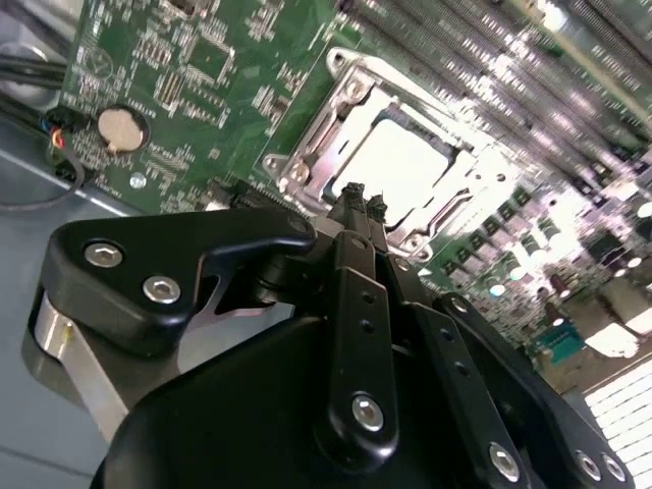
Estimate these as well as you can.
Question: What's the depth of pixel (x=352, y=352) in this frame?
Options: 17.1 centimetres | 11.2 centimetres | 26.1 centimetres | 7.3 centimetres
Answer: 7.3 centimetres

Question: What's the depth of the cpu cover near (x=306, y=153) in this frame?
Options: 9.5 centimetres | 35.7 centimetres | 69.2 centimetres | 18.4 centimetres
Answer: 18.4 centimetres

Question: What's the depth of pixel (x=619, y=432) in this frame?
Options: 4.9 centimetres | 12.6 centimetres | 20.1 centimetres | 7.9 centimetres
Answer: 20.1 centimetres

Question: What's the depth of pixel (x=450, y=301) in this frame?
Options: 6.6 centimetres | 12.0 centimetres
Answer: 12.0 centimetres

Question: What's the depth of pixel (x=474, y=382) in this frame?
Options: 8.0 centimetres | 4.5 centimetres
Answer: 8.0 centimetres

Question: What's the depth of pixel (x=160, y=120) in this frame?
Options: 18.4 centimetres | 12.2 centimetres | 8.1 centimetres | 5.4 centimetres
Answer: 18.4 centimetres

